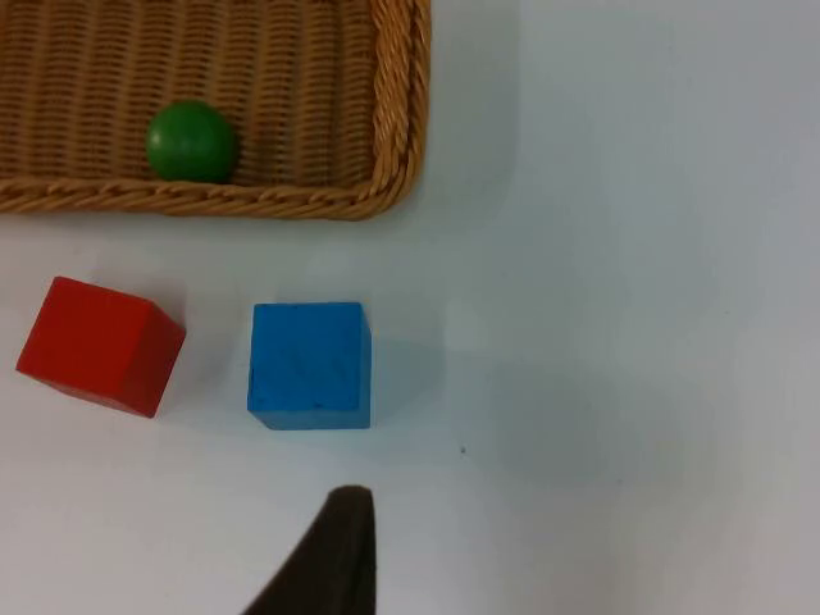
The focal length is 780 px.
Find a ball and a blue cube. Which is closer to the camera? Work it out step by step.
Ball: at (190, 142), depth ≈ 38.1 cm
Blue cube: at (310, 365), depth ≈ 34.1 cm
Depths: 34.1 < 38.1
Closer to the camera: blue cube
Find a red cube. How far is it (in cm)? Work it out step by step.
Position in the image: (101, 347)
Edges: (36, 319), (172, 371)
Size in pixels = sqrt((172 - 36)^2 + (371 - 319)^2) = 146 px
Real size ≈ 6.6 cm
Depth = focal length * real size / size in pixels = 780 * 6.6 / 146 = 35.3 cm
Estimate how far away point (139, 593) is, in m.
0.36
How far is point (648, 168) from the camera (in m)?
0.42
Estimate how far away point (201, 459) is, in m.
0.38
